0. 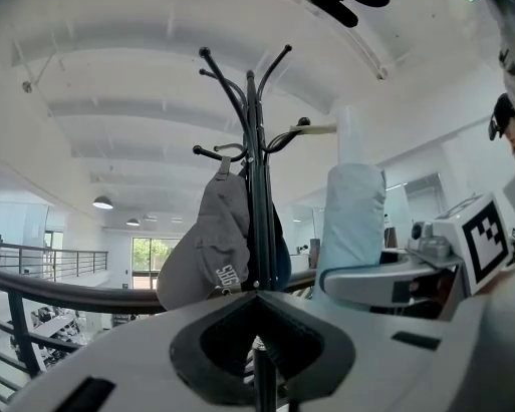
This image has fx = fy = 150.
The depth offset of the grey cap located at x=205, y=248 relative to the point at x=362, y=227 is 0.08 metres.
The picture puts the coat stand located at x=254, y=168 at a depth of 0.31 metres.
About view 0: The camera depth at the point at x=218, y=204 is 0.22 metres.
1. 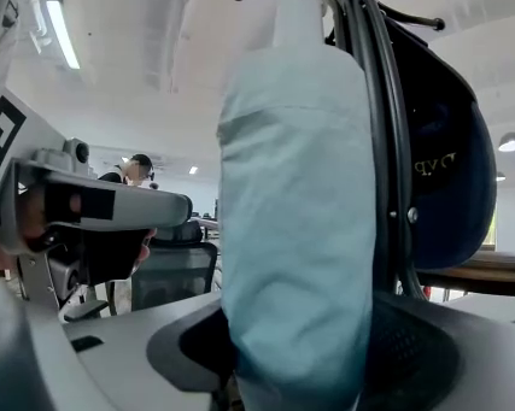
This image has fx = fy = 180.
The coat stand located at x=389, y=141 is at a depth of 0.11 metres.
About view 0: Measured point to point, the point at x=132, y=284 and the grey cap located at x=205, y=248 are 7.42 metres apart.
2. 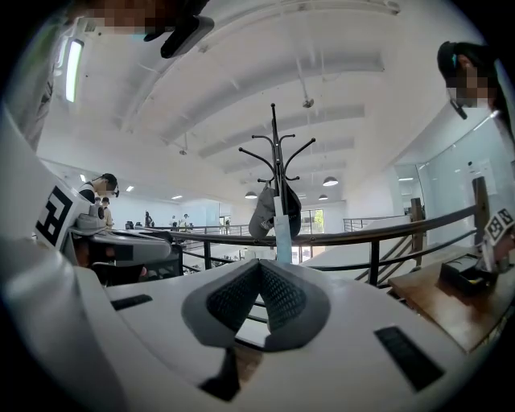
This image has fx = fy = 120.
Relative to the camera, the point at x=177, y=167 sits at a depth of 4.30 metres.
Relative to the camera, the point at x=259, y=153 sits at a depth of 4.47 metres.
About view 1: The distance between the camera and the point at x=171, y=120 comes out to 4.05 metres.
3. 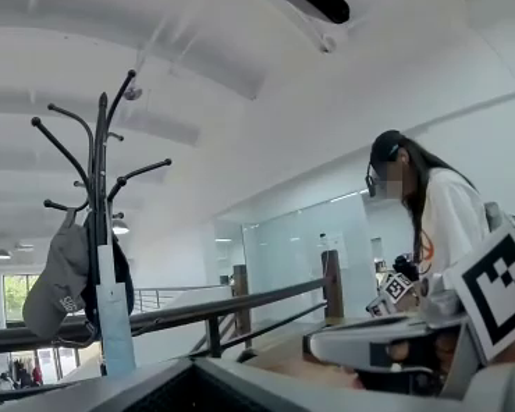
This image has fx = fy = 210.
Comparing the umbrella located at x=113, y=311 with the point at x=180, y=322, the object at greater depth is the point at x=180, y=322.
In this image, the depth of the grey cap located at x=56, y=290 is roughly 0.27 metres.
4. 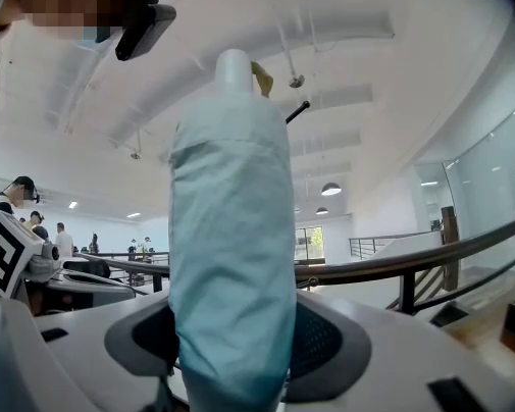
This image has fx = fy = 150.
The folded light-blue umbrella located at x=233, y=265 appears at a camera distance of 0.06 metres.
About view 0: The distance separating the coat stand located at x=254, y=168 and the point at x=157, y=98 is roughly 3.36 metres.
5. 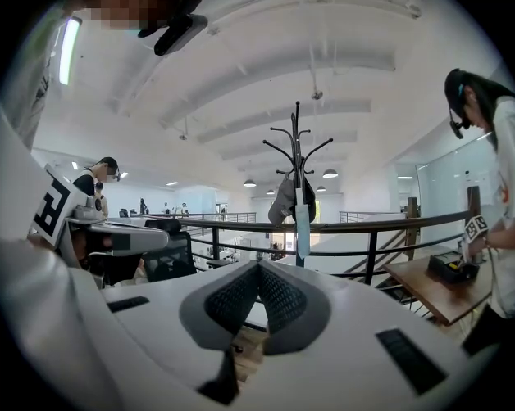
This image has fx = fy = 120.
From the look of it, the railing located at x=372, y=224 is 0.73 metres from the camera.
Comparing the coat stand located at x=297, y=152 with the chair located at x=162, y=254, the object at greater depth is the chair.
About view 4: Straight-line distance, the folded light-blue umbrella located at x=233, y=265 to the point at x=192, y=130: 0.07 metres.
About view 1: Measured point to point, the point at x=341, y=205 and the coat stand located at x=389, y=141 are 0.09 metres apart.
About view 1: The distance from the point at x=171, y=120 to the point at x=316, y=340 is 4.94 metres.
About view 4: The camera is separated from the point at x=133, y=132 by 2.66 metres.
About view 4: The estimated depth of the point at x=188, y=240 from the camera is 0.07 metres.
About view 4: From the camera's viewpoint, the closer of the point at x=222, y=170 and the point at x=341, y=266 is the point at x=222, y=170.
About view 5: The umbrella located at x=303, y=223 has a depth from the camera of 0.56 metres.
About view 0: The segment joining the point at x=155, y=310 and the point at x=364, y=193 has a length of 0.60 metres.
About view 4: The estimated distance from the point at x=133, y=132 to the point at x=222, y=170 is 4.12 metres.
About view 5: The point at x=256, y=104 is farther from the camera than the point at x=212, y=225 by 1.48 metres.
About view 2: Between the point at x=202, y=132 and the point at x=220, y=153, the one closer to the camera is the point at x=202, y=132.
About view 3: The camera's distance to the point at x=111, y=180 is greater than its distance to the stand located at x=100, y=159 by 3.60 metres.
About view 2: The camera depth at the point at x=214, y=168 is 5.41 metres.
